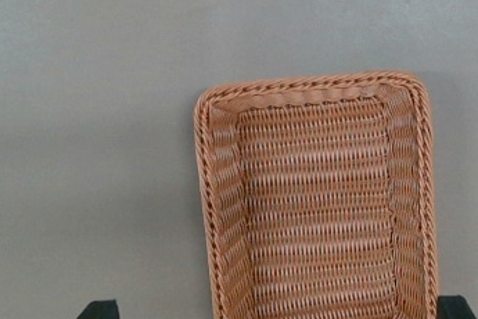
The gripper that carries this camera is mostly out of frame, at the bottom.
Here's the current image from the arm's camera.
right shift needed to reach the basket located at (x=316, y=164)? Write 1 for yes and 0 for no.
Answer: 1
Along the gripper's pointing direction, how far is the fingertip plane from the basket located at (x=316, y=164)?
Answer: 44.5cm
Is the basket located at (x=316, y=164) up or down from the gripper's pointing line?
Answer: down
